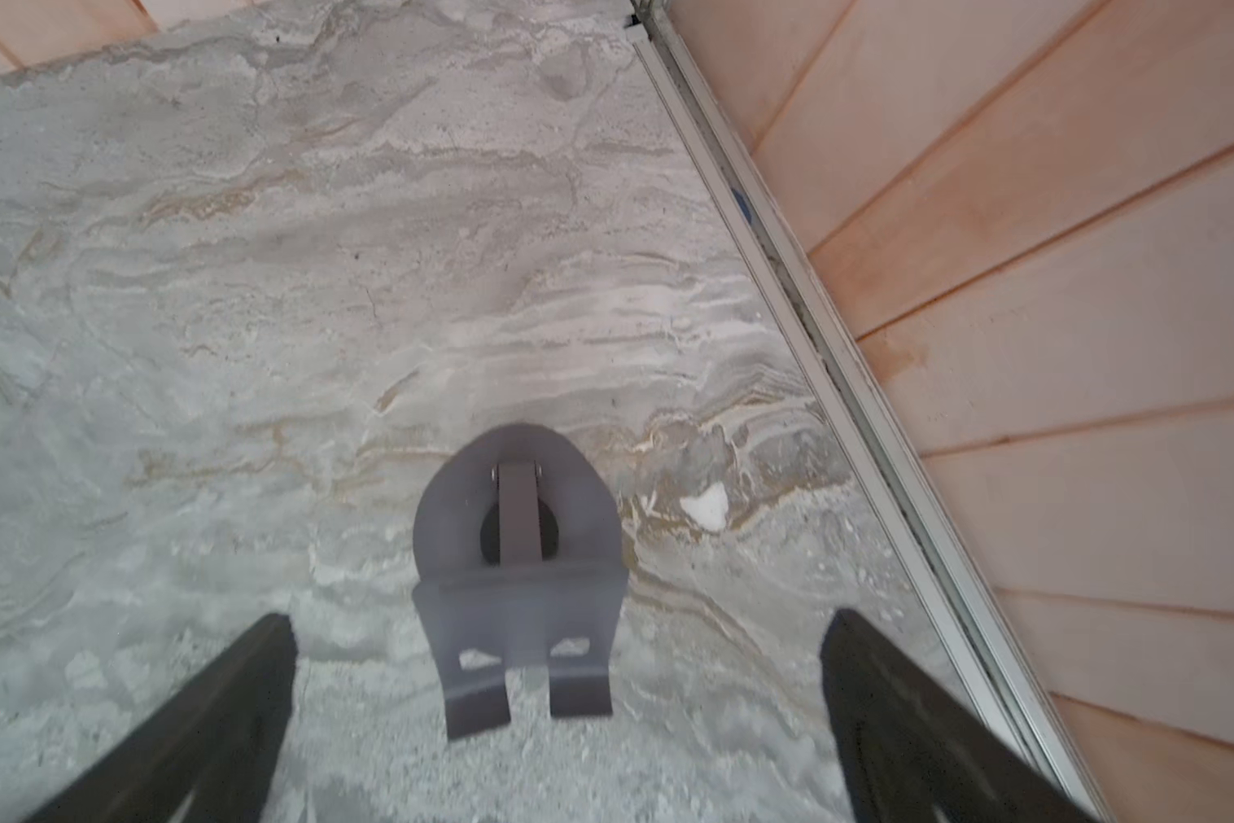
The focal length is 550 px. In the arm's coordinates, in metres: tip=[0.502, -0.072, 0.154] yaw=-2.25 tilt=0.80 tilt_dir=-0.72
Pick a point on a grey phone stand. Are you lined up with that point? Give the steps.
Grey phone stand: at (538, 623)
Going straight down, the gripper lands at: (542, 602)
Gap right in the picture ≈ -0.001 m
Gap up in the picture ≈ -0.006 m
Picture right, in the arm's axes = (cos(yaw), sin(yaw)) = (cos(-2.25), sin(-2.25)) = (-0.628, -0.778)
Picture up, in the arm's axes = (-sin(yaw), cos(yaw)) = (0.778, -0.628)
Move = gap right × picture right + gap up × picture up = -0.001 × (-0.628, -0.778) + (-0.006) × (0.778, -0.628) = (-0.004, 0.005) m
Target = tip + move = (0.502, -0.072) + (-0.004, 0.005) = (0.498, -0.067) m
Distance to move = √((-0.004)² + 0.005²) = 0.006 m
Lined up (within 0.02 m)? 0.006 < 0.02, so yes
